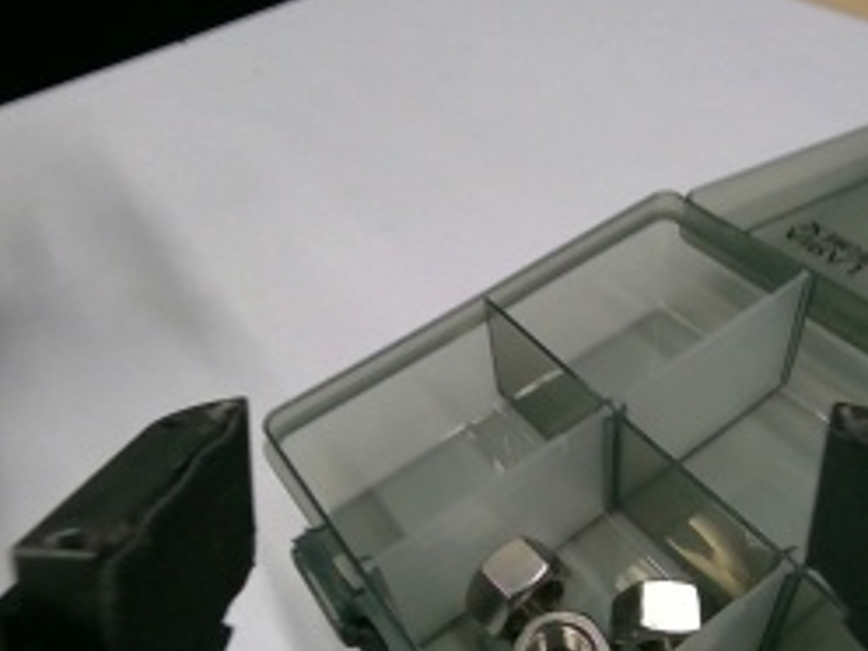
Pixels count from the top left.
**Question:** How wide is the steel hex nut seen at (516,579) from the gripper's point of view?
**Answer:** Edge to edge, the steel hex nut seen at (516,579) spans 22 mm.

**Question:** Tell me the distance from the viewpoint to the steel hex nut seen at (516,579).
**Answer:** The range from the camera to the steel hex nut seen at (516,579) is 166 mm.

